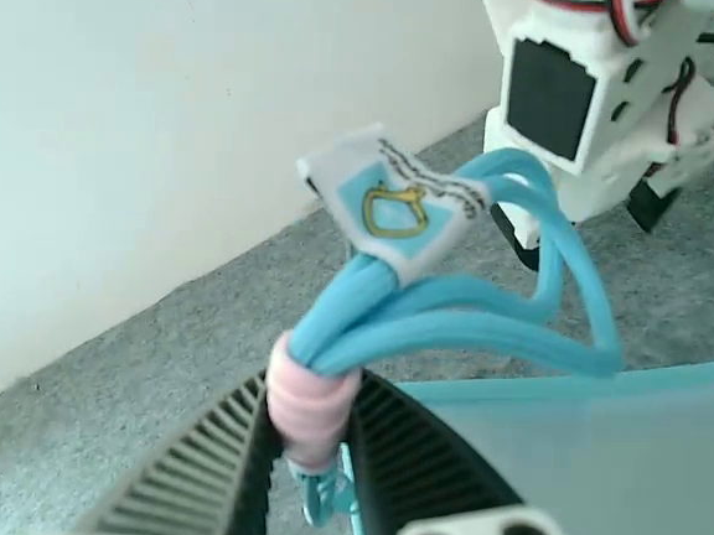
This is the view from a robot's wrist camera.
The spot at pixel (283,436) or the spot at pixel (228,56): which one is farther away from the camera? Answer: spot at pixel (228,56)
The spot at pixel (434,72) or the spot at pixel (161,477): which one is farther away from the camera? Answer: spot at pixel (434,72)
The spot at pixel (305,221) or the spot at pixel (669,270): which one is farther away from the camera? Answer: spot at pixel (305,221)
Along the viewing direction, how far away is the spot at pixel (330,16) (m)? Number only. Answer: 0.417
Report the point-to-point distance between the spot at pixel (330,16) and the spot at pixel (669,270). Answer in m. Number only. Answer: 0.290
